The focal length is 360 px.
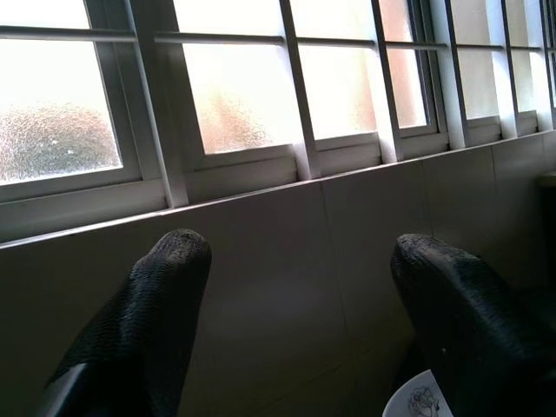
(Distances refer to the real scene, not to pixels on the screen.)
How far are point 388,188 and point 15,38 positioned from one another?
44.5 cm

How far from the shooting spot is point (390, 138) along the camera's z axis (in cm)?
56.4

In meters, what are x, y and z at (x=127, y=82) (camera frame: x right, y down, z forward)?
(-0.171, -0.142, 0.396)

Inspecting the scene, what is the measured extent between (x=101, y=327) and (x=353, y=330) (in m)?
0.42

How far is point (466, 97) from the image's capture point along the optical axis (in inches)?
28.54

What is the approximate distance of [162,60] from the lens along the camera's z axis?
16.10 inches

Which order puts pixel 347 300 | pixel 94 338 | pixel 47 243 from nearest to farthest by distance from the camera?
pixel 94 338 → pixel 47 243 → pixel 347 300

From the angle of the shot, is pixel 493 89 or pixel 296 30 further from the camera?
pixel 493 89

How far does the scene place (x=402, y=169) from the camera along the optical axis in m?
0.49

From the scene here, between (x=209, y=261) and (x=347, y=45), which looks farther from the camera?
(x=347, y=45)

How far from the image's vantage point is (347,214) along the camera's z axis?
0.44 meters

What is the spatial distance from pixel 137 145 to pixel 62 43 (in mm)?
125

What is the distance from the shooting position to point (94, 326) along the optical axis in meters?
0.06

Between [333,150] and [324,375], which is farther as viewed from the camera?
[333,150]

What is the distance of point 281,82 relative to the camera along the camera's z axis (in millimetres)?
495

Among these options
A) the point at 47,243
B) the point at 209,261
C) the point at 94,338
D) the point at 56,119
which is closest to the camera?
the point at 94,338

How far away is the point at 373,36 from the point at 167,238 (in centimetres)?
57.4

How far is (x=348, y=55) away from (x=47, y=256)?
49.7 centimetres

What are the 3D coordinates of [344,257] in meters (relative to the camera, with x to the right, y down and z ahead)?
(0.080, 0.061, 0.437)

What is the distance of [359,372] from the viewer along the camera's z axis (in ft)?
1.47

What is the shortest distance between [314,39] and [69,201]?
379 mm

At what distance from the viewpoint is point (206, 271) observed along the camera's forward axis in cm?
10.1

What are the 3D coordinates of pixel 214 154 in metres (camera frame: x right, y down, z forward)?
(-0.082, -0.068, 0.444)
